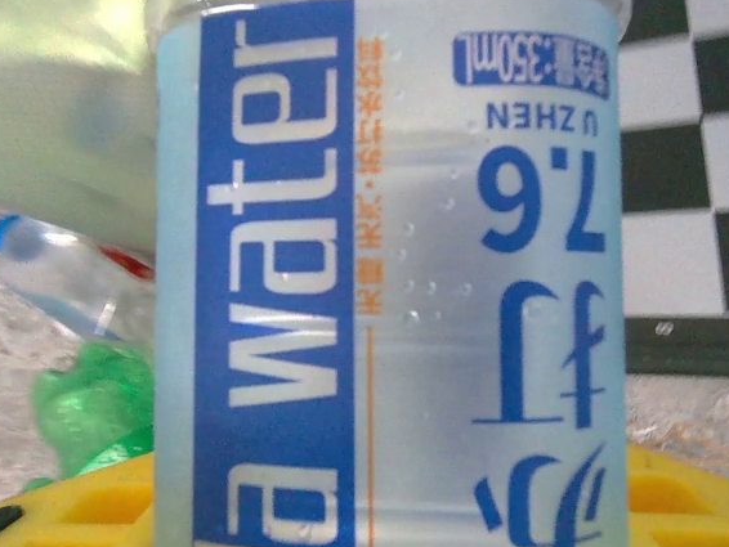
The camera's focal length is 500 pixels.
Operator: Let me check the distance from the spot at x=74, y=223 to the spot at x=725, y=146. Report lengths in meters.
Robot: about 0.288 meters
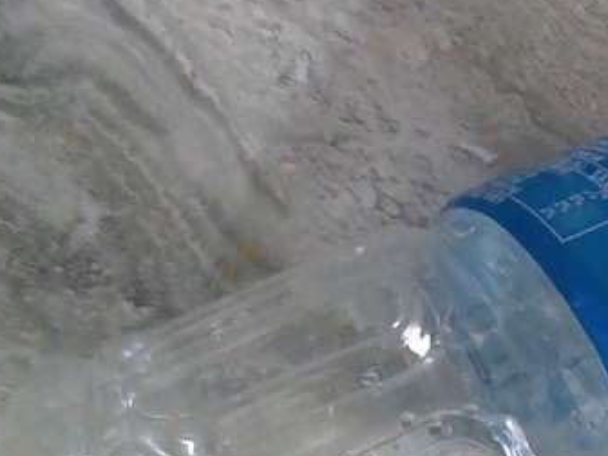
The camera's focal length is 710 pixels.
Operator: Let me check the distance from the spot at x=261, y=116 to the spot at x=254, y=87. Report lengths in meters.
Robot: about 0.006 meters
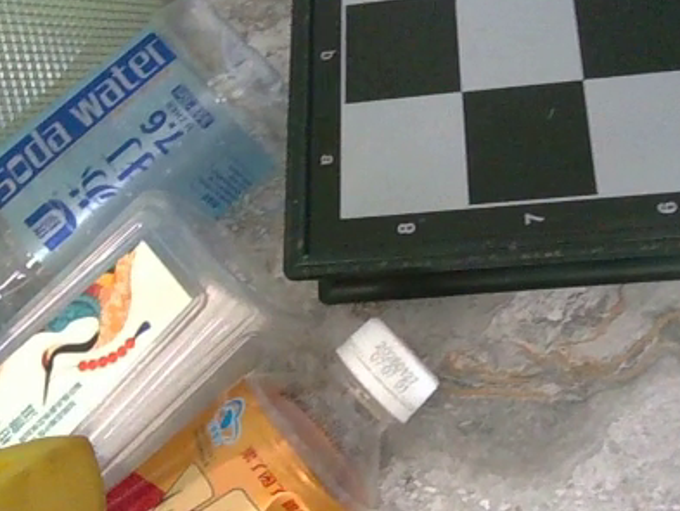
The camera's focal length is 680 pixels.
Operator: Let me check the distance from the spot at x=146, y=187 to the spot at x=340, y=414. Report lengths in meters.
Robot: about 0.099 meters
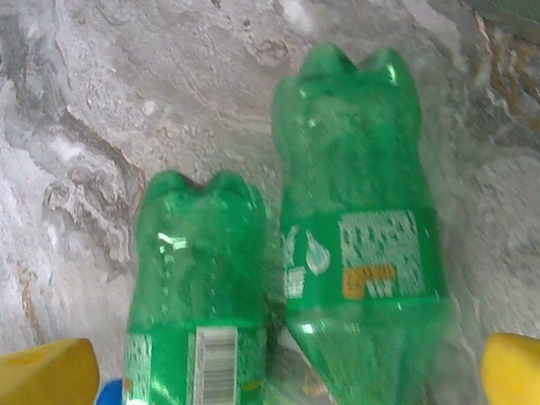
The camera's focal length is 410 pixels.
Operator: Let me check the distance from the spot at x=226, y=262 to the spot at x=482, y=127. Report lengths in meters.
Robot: about 0.126 meters
